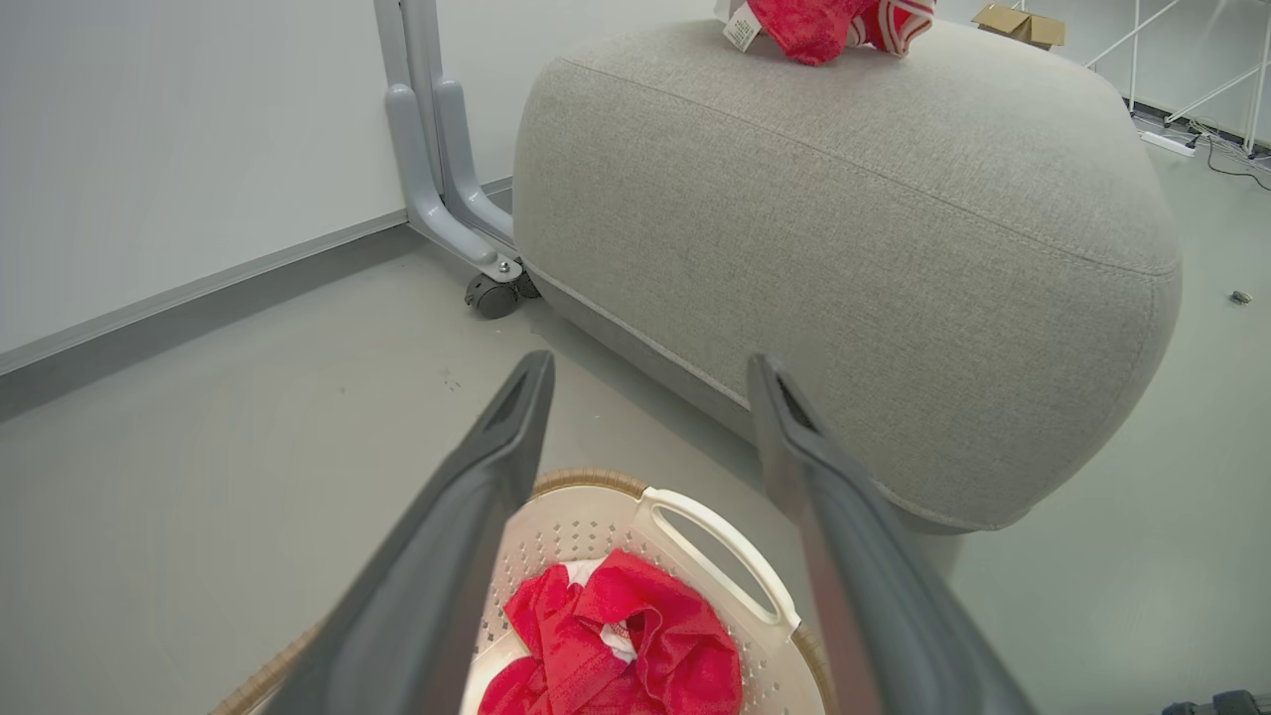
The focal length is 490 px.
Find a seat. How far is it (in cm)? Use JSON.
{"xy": [845, 227], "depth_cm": 32.1}
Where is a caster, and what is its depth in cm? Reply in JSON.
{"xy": [492, 294], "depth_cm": 61.6}
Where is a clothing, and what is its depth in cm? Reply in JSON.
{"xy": [615, 646], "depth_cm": 31.8}
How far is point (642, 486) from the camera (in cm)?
31.5
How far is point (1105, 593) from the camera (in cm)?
46.5
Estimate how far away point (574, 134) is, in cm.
42.8
